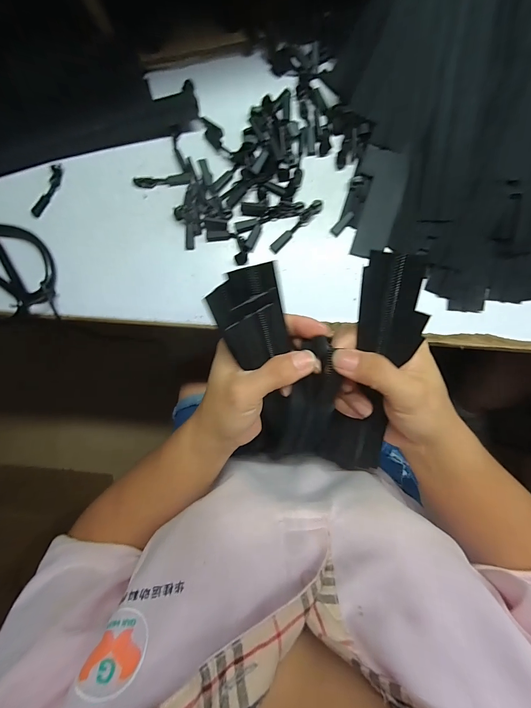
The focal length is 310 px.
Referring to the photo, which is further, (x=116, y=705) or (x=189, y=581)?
(x=189, y=581)

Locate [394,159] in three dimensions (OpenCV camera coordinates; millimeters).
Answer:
(115, -173, 279)

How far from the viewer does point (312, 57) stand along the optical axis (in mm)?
293

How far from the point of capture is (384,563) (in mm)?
199

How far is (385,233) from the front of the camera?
11.58 inches

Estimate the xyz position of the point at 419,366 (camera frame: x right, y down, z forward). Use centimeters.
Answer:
(10.3, 0.8, 20.9)

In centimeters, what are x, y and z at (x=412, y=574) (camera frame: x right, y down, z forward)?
(9.1, 13.5, 19.2)

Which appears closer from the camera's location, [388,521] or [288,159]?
[388,521]

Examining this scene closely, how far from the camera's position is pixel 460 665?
16.1 centimetres

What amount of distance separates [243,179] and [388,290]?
0.672ft

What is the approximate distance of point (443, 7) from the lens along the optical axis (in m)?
0.238

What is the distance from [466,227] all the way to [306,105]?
188 mm

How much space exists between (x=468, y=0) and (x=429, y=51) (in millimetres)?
33

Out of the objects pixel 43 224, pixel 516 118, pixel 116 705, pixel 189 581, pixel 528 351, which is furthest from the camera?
pixel 43 224

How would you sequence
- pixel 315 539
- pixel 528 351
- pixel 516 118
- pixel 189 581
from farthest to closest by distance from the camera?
pixel 528 351 > pixel 516 118 > pixel 315 539 > pixel 189 581

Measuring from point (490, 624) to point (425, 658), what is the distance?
4.2 centimetres

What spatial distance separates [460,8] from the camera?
235mm

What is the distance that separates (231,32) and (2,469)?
1301 mm

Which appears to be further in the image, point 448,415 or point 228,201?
point 228,201

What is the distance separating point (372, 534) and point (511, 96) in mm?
331

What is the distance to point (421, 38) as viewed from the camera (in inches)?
9.78

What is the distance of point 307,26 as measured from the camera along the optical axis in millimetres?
290

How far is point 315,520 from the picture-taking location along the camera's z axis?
22.3 centimetres
